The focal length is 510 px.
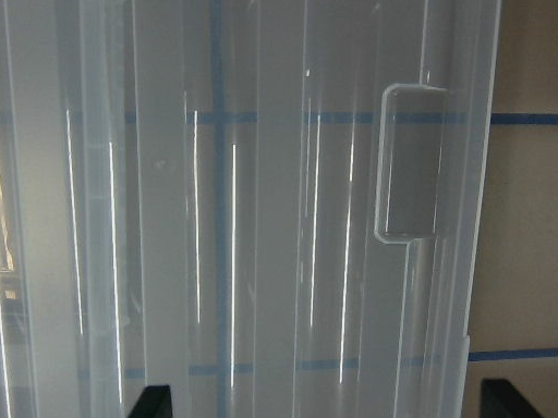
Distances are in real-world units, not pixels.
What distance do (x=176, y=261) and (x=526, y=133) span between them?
0.349 metres

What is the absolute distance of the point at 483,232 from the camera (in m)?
0.492

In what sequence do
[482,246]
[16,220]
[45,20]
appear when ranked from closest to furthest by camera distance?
[45,20] < [16,220] < [482,246]

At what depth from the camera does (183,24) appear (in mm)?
425

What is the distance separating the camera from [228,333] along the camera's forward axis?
19.08 inches

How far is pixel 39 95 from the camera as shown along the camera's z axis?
42.4 cm

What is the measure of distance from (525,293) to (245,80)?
1.143 ft

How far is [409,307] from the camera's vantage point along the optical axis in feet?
1.638

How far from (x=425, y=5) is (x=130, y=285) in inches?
14.29

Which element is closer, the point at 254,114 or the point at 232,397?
the point at 254,114

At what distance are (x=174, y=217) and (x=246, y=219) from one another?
0.212ft

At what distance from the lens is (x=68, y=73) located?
423mm

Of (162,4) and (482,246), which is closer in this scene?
(162,4)

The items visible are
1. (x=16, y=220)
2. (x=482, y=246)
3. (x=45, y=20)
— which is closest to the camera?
(x=45, y=20)

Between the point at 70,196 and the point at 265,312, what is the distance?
0.205m

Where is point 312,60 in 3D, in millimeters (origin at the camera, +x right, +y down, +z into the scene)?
(29, -130, 442)

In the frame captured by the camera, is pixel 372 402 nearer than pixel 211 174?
No

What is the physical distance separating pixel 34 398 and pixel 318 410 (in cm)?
27.3

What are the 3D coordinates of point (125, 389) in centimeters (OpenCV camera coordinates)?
(-14.6, 17.2, 48.5)

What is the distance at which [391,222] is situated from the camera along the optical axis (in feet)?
1.575

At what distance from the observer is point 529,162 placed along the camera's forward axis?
48.1 cm

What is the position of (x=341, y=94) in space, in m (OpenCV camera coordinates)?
(0.056, -0.102, 0.450)

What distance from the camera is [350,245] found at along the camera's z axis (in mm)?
480
